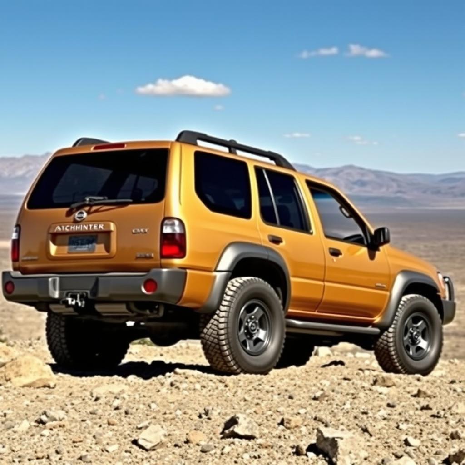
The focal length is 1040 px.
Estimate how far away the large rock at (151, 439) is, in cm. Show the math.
Edges: (139, 447), (162, 428)
Physical size ≈ 17.0 cm
Apparent size = √((162 − 139)² + (447 − 428)²) = 30 px
Distance = focal length × physical size ÷ apparent size = 1040 × 17.0 ÷ 30 = 589.3 cm
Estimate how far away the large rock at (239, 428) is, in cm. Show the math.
Edges: (220, 432), (259, 434)
Physical size ≈ 22.0 cm
Apparent size = √((259 − 220)² + (434 − 432)²) = 39 px
Distance = focal length × physical size ÷ apparent size = 1040 × 22.0 ÷ 39 = 586.7 cm
